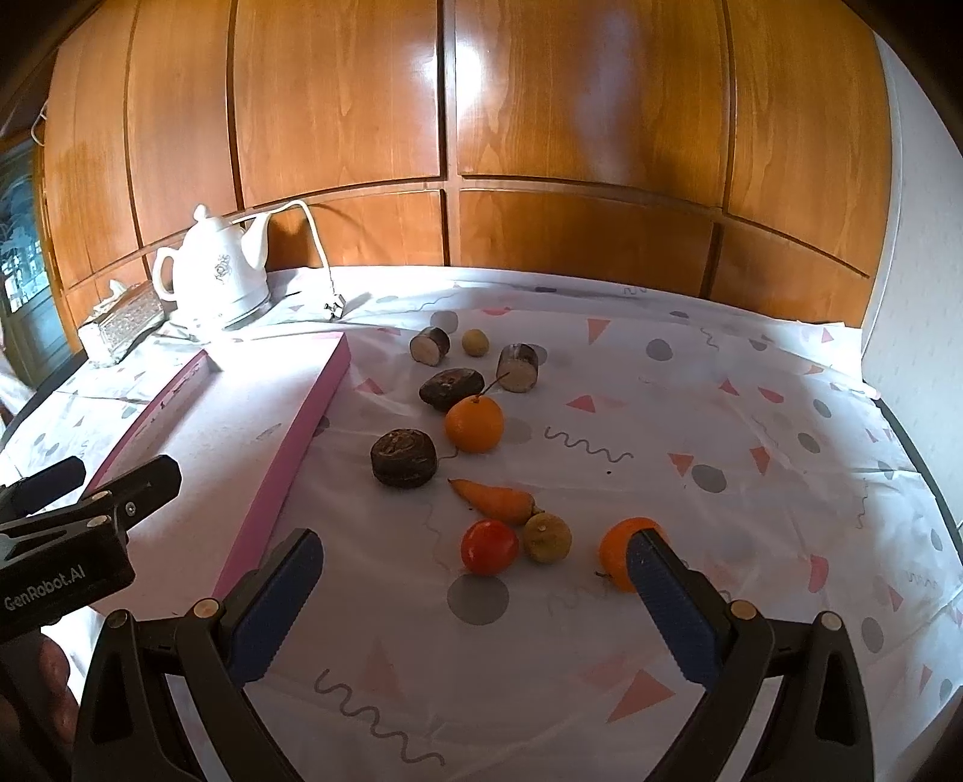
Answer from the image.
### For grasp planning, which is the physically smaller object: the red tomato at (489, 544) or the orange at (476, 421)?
red tomato

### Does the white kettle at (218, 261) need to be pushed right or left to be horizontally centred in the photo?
right

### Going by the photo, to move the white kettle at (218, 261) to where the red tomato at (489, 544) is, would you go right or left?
right

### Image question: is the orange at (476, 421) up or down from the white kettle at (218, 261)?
down

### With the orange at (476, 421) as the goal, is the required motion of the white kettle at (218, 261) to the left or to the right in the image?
right

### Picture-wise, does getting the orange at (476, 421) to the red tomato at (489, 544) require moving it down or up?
down

